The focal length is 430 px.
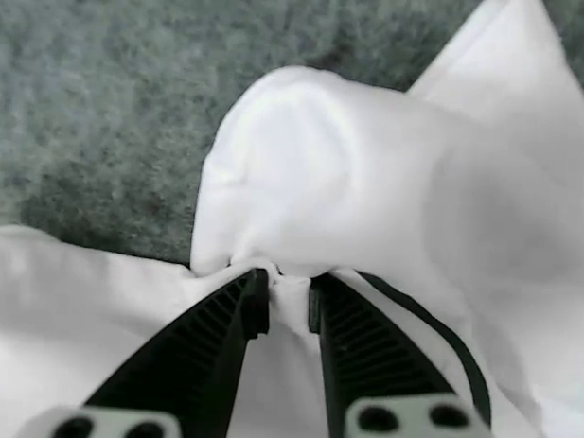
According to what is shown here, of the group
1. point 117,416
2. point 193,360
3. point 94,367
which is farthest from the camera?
point 94,367

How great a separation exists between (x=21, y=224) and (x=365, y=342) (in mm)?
105

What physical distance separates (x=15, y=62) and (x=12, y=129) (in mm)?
18

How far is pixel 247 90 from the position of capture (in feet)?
0.351

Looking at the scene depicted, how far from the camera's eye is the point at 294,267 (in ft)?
0.449

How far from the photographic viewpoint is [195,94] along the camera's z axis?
10.6 centimetres

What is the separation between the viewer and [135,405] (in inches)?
3.42

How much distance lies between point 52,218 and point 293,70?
8.2 centimetres

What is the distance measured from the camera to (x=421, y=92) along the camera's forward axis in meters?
0.112

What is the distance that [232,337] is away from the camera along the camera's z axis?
0.113m

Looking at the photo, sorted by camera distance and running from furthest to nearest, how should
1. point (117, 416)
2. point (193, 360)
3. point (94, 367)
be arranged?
1. point (94, 367)
2. point (193, 360)
3. point (117, 416)

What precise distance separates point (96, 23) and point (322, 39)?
5.3cm

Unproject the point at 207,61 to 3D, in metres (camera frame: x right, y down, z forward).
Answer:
(-0.020, -0.038, 0.103)

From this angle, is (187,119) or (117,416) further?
(187,119)

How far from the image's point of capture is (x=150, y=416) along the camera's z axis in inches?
3.17

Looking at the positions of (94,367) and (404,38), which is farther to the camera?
(94,367)

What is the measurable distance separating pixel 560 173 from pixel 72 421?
0.128m

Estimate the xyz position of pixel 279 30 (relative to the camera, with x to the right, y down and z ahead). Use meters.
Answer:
(-0.003, -0.043, 0.099)

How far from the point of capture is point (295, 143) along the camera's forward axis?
11.9 centimetres

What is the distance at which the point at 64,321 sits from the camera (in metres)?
0.144

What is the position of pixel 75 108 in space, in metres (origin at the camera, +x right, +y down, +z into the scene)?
(-0.055, -0.028, 0.109)

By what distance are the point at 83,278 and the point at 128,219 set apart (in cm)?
3.5
